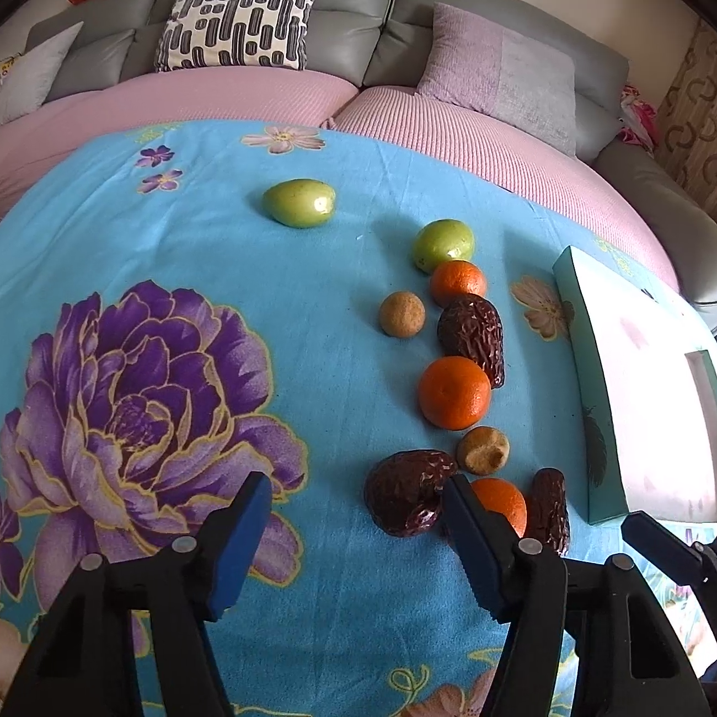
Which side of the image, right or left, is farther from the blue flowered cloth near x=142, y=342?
Right.
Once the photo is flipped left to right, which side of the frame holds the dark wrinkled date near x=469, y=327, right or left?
Left.
